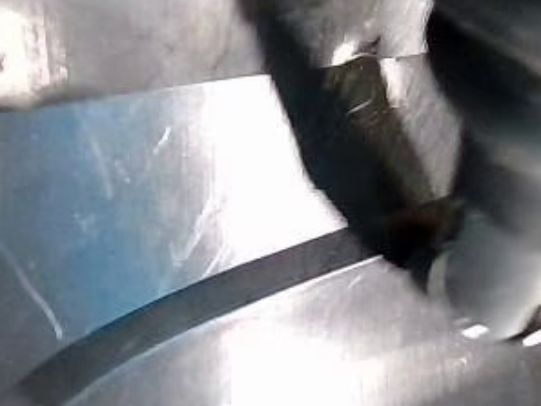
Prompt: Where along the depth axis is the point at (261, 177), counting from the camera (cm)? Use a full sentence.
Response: The depth of the point at (261, 177) is 10.1 cm.

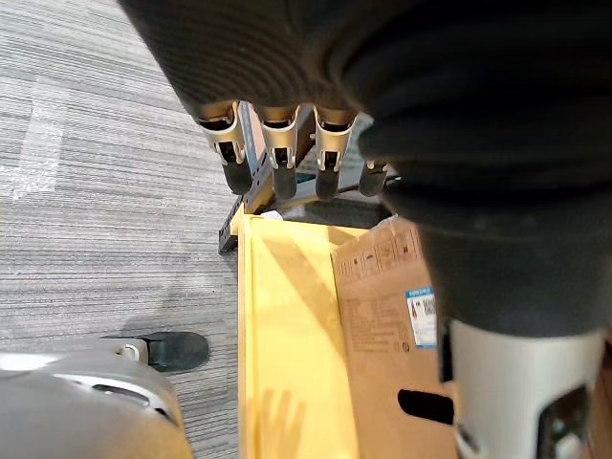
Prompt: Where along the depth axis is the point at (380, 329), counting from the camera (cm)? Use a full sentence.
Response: The depth of the point at (380, 329) is 34.1 cm.

